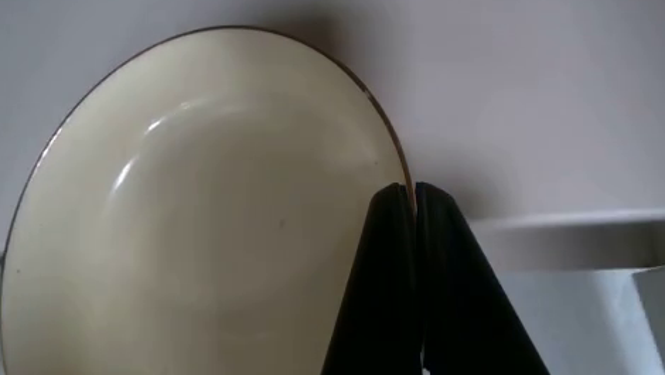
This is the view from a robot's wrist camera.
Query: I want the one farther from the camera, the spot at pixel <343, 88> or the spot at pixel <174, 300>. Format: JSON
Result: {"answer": "spot at pixel <174, 300>"}
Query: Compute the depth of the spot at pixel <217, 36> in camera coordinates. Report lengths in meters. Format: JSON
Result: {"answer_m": 0.165}
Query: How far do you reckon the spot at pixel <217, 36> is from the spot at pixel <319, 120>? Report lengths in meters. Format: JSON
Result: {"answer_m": 0.045}
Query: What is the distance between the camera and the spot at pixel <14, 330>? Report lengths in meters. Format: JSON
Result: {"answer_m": 0.166}
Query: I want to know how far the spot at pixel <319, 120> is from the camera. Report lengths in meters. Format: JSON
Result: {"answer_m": 0.163}
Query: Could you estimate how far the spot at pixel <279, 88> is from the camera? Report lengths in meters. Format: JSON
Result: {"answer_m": 0.167}
